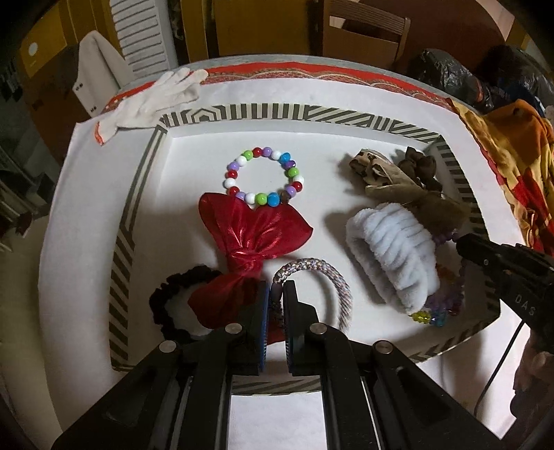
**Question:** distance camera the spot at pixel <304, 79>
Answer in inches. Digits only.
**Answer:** 11

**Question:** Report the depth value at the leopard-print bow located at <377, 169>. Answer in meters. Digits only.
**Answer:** 0.16

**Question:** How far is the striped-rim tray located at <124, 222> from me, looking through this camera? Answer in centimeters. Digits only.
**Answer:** 13

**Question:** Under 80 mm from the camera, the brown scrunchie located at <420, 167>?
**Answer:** No

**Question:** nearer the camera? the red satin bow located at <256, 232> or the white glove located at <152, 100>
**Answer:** red satin bow

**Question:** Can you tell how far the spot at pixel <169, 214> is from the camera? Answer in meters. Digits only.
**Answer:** 0.17

